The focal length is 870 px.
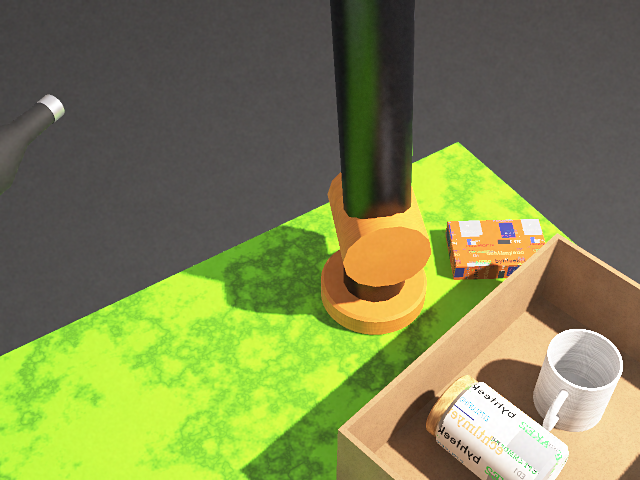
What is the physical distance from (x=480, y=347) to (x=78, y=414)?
1.670 feet

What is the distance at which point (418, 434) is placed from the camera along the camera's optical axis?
1043 millimetres

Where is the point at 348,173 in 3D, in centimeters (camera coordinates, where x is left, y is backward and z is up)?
(-3.2, -98.8, 7.6)

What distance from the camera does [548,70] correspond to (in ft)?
9.035

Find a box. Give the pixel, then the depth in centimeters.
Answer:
[491,246], 121.1 centimeters

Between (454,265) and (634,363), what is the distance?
0.866ft

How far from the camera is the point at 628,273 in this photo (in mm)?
2188

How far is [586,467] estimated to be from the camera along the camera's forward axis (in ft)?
3.328

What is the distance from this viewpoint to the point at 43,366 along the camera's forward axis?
111.2 centimetres

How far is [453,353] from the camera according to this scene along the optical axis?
104.0 cm

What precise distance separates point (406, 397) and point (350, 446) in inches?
4.53

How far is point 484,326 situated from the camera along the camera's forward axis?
1072mm

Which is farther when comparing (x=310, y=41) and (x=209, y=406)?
(x=310, y=41)

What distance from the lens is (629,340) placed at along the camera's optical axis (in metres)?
1.105

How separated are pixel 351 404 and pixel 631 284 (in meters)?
0.370

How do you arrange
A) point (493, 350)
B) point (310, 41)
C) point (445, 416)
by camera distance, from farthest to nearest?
point (310, 41) → point (493, 350) → point (445, 416)

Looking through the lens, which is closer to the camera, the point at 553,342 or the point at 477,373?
the point at 553,342

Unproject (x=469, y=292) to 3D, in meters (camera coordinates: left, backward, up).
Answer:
(-0.206, -1.194, -0.072)
